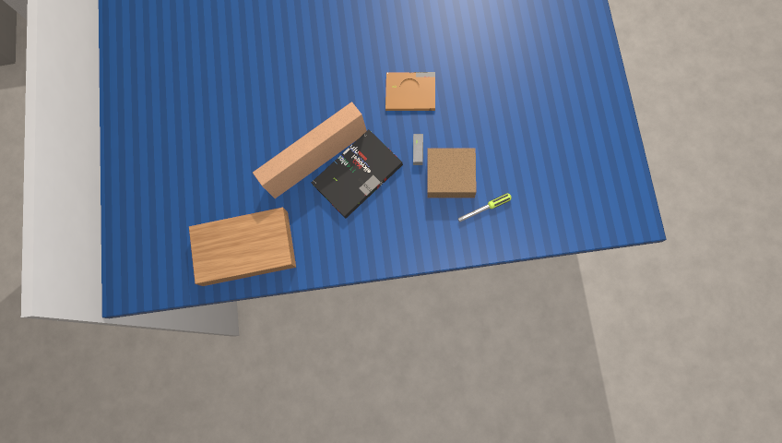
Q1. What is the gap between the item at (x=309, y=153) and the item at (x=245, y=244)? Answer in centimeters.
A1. 3.4

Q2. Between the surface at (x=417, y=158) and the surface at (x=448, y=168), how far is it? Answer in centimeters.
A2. 7.5

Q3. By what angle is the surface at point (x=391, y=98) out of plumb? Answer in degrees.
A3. 90

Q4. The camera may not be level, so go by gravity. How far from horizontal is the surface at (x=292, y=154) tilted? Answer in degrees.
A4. 0

